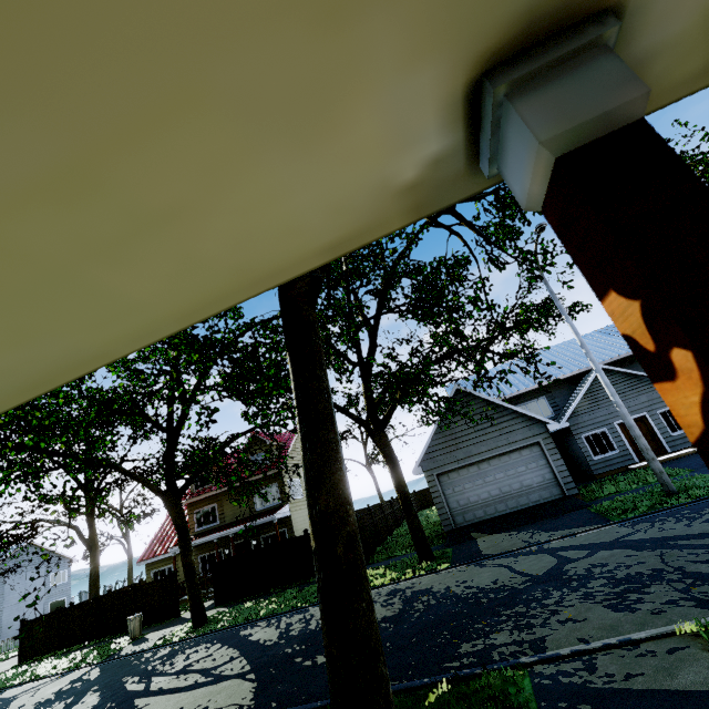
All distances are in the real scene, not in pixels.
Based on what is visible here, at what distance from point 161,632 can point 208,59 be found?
22703 mm

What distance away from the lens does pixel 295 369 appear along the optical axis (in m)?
5.60

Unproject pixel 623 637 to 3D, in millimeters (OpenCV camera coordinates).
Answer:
(3937, 4148, 5195)

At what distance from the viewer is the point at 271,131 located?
583 millimetres

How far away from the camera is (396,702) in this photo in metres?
5.23

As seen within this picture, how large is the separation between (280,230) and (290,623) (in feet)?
46.2

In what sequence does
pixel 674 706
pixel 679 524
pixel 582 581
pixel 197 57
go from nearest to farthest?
pixel 197 57
pixel 674 706
pixel 582 581
pixel 679 524

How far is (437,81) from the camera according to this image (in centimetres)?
59

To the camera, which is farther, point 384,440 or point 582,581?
point 384,440

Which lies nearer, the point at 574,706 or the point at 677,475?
the point at 574,706

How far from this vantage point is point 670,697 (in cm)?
373

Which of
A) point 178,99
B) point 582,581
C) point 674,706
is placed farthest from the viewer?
point 582,581

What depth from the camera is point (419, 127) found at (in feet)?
2.15

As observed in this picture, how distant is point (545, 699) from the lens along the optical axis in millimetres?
4320

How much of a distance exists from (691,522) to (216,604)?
66.8 ft

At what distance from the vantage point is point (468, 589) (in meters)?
9.23

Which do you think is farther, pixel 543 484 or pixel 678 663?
pixel 543 484

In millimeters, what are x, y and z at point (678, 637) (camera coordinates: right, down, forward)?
(4363, 3811, 4773)

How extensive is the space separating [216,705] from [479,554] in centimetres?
884

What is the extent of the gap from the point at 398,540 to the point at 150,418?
48.4 feet

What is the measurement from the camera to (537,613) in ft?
22.1

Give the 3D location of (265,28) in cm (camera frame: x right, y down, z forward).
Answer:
(-12, -42, 46)

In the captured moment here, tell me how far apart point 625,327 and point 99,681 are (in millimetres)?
18057
